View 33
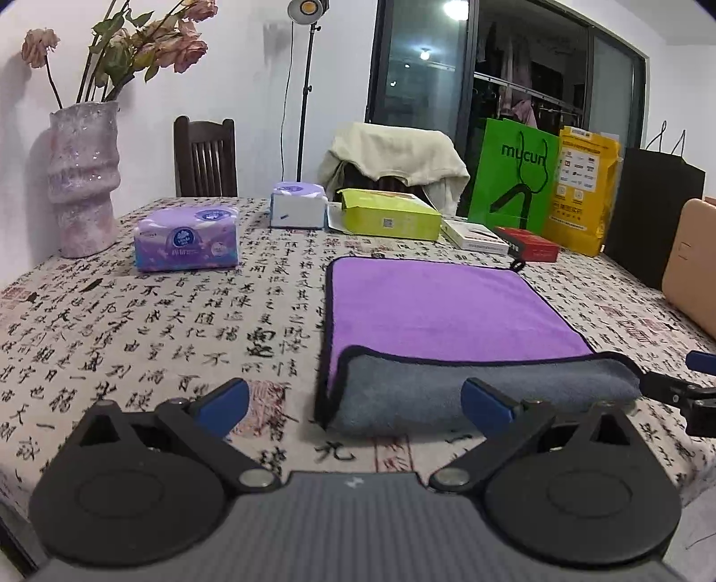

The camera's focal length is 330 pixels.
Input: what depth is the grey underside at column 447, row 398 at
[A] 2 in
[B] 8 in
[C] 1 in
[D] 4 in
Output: [B] 8 in
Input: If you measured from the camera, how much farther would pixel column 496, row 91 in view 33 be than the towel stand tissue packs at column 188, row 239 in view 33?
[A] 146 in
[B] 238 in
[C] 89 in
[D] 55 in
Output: [C] 89 in
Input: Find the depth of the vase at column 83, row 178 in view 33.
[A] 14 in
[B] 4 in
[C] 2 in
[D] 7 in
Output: [A] 14 in
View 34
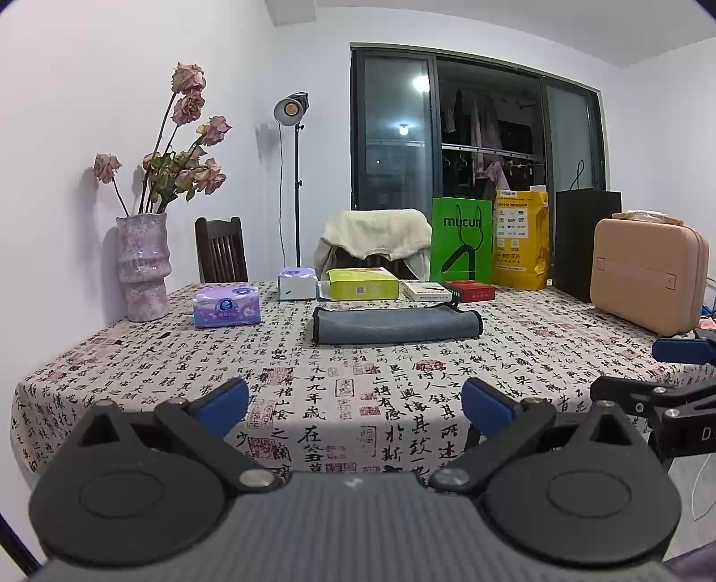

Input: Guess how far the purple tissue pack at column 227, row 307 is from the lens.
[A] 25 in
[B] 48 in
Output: [A] 25 in
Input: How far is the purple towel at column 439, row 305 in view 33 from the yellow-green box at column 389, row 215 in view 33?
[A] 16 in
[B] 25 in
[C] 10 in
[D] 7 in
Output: [C] 10 in
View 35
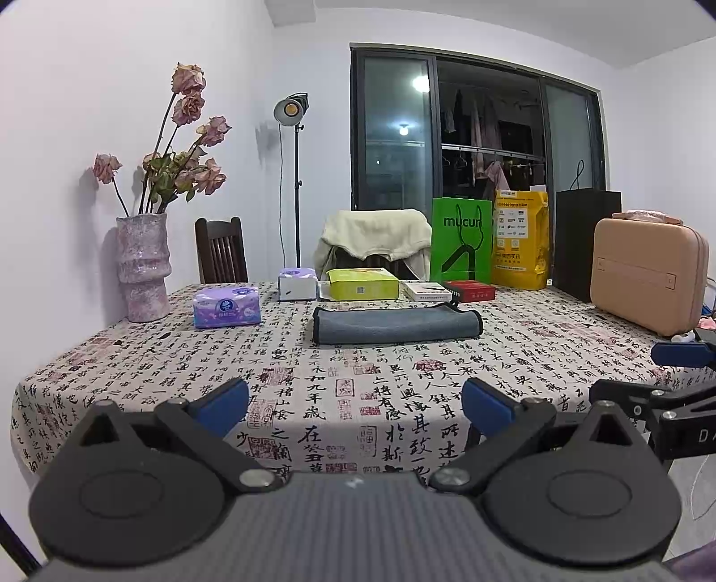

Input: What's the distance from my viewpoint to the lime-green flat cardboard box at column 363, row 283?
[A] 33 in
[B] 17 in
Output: [A] 33 in
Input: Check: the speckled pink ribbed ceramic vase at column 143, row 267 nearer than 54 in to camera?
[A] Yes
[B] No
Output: [A] Yes
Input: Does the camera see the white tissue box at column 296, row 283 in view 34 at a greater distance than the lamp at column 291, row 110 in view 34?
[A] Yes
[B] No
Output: [B] No
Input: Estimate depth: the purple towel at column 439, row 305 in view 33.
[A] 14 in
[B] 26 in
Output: [A] 14 in
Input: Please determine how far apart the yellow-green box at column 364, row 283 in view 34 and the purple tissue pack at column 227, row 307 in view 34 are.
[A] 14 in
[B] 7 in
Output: [A] 14 in
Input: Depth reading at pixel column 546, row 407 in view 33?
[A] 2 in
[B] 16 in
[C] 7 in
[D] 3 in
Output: [D] 3 in
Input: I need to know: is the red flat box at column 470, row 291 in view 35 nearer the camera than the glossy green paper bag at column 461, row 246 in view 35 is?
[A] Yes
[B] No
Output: [A] Yes
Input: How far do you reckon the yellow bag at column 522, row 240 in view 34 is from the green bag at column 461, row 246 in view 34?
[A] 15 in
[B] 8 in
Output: [B] 8 in
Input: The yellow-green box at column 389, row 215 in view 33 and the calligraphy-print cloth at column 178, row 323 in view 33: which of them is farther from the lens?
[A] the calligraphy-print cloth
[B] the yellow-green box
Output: [B] the yellow-green box
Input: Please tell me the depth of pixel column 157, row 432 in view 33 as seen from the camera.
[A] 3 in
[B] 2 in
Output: [A] 3 in
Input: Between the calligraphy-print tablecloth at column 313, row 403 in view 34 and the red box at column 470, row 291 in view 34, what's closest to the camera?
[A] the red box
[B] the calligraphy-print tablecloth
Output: [B] the calligraphy-print tablecloth
